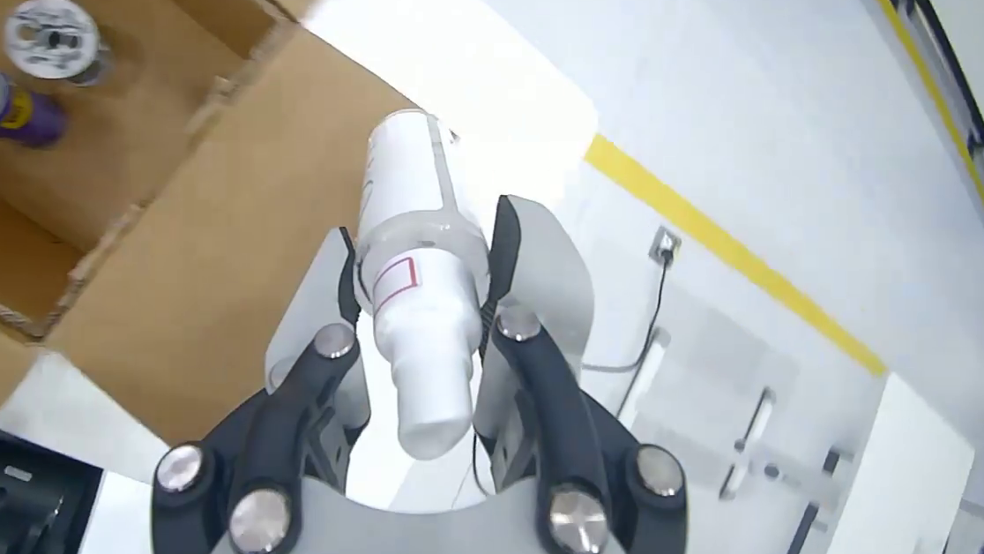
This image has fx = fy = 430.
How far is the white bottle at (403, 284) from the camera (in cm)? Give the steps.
Physical size ≈ 3.5 cm
Opposite edges: (355, 284), (488, 284)
Size in the image = 488 − 355 = 133 px
Distance from the camera = focal length × physical size / size in the image = 430 × 3.5 / 133 = 11.3 cm
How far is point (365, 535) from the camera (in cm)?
6.2
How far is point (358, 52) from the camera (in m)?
0.424
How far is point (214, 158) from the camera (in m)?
0.242
